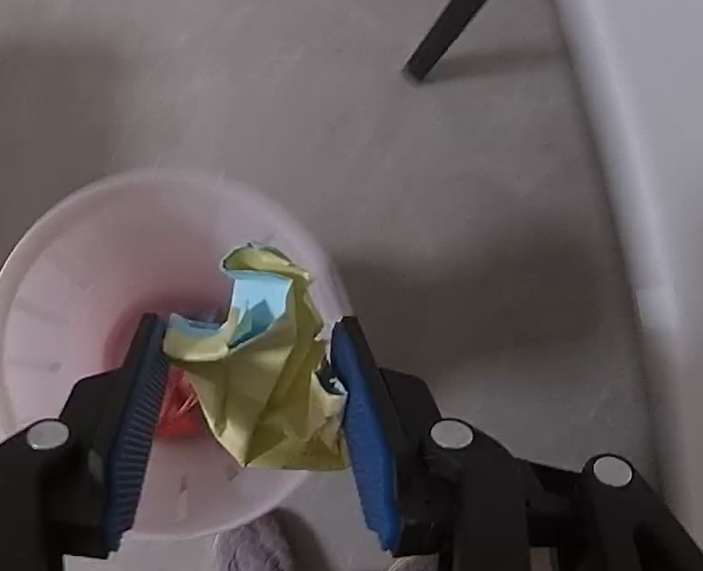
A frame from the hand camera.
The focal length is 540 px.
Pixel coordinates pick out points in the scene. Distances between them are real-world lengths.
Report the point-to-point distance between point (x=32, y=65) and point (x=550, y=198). 110.7 cm.
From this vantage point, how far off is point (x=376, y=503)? 8.2 cm.
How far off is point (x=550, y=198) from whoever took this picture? 109.9 cm.
